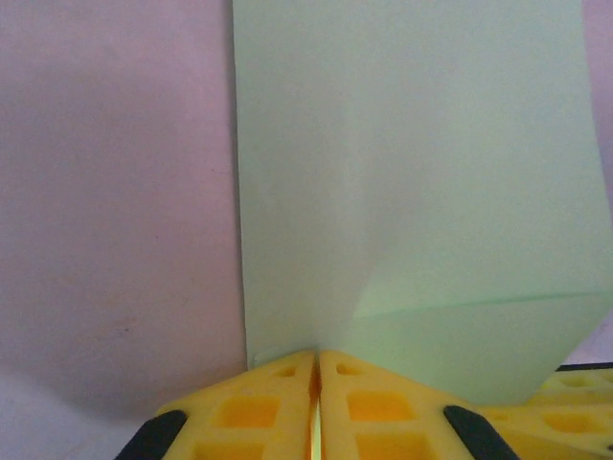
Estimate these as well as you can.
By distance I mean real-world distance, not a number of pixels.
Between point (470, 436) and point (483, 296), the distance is 7.0 cm.
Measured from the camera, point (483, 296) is 11.7 cm away.
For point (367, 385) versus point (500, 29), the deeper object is point (500, 29).
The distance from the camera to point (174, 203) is 6.9 cm.
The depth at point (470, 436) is 5.5 cm.
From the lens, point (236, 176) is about 7.3 cm away.
